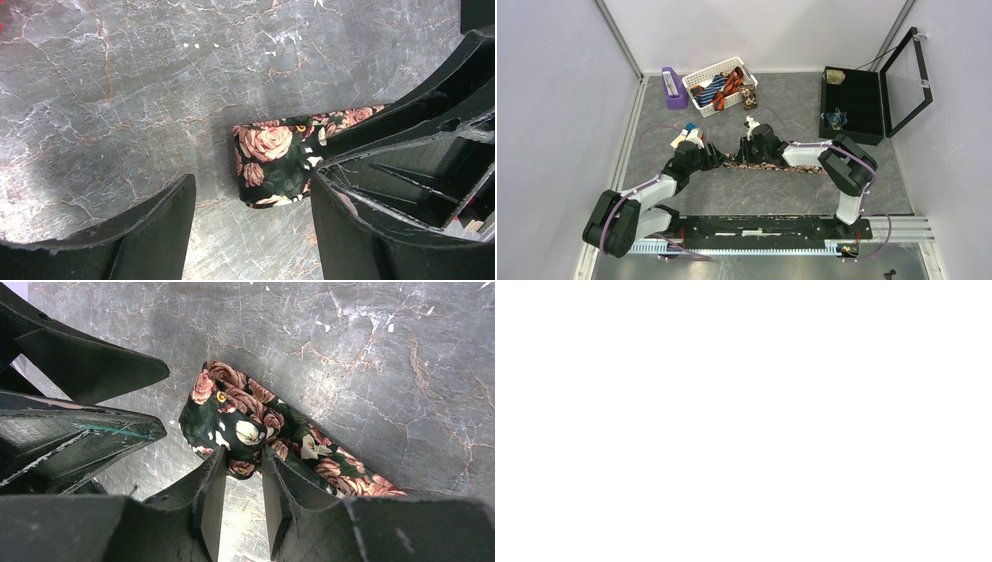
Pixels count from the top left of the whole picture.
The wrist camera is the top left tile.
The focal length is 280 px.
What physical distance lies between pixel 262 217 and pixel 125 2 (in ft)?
0.52

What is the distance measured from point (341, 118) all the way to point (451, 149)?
0.08 metres

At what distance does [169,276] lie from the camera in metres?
0.10

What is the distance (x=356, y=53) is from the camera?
0.26m

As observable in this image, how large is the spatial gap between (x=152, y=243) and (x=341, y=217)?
61mm

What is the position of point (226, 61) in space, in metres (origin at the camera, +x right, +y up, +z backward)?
(-0.014, 0.052, -0.187)

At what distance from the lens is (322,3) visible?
0.24 metres

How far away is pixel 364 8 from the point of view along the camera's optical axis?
26.9cm

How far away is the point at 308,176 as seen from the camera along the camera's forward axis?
6.78 inches

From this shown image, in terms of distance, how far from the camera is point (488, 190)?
147mm

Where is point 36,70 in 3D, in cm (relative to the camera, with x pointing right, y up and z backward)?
(-9.8, 3.2, -13.2)

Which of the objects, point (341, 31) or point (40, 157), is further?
point (341, 31)

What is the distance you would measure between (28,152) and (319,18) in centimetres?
21.9

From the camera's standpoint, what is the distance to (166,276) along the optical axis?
9.8 cm

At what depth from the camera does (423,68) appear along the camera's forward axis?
33.2cm

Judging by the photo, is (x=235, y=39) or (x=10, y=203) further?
(x=235, y=39)

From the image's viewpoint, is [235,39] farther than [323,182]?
Yes

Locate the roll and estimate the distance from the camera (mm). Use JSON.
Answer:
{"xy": [271, 157], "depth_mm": 162}
